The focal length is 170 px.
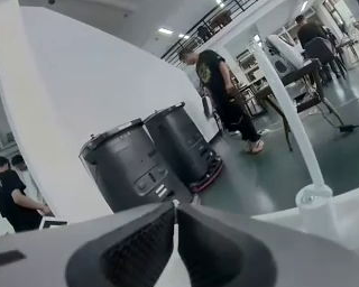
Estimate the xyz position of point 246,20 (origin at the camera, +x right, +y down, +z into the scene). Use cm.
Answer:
(215.6, -385.7, 435.1)

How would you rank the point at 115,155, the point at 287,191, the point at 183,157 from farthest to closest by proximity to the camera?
1. the point at 183,157
2. the point at 115,155
3. the point at 287,191

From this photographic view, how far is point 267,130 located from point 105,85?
8.081 ft

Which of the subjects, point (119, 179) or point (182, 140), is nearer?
point (119, 179)

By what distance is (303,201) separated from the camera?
21.8 cm

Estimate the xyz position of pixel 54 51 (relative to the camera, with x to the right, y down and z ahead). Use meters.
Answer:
(-1.736, -1.218, 1.806)

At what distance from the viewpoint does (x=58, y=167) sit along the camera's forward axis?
2.481ft

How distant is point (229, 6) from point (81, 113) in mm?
6057

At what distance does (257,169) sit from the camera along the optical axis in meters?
1.575

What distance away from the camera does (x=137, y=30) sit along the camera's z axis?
20.371ft

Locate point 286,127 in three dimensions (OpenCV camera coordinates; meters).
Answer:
(1.025, -0.137, 1.459)

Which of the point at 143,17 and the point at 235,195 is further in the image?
the point at 143,17

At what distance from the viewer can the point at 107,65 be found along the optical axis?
2424 mm

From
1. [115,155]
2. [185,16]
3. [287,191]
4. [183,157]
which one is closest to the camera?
[287,191]

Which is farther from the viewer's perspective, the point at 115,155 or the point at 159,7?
the point at 159,7

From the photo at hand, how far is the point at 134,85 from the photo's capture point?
8.820ft

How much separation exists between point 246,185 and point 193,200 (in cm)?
50.9

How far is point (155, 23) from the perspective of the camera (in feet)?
20.580

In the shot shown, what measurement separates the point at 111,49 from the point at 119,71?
0.516m

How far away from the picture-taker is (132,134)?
4.587 ft

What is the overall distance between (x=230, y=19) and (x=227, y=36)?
0.795 metres

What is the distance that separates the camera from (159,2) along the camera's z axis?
17.546 feet

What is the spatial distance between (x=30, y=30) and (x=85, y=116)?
1579 millimetres
